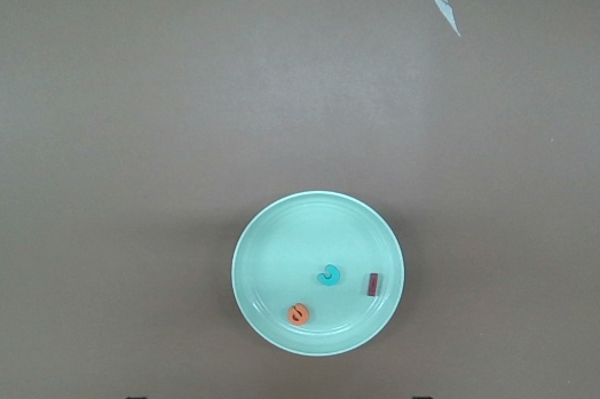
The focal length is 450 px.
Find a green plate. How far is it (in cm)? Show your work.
Location: (304, 233)
Opposite edges: (231, 273), (403, 273)
Span in pixels = 403 - 231 = 172 px
Actual span ≈ 19.7 cm
Distance from the camera = focal length * actual span / span in pixels = 450 * 19.7 / 172 = 51.5 cm
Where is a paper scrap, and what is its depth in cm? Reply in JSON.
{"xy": [441, 2], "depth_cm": 47.2}
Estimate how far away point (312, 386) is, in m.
0.565
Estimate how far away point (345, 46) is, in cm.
48.2
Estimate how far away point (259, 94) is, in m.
0.493
